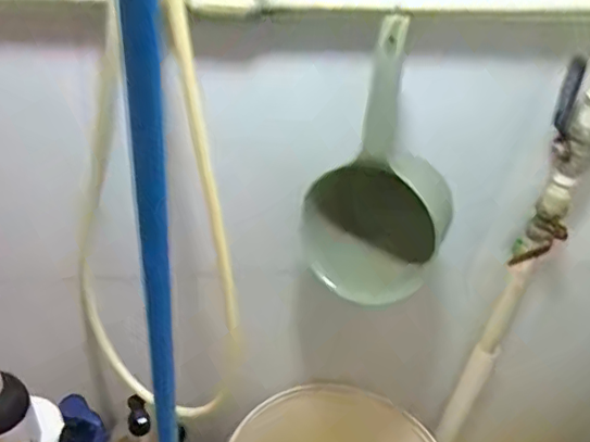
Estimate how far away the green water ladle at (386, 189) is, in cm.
61.0
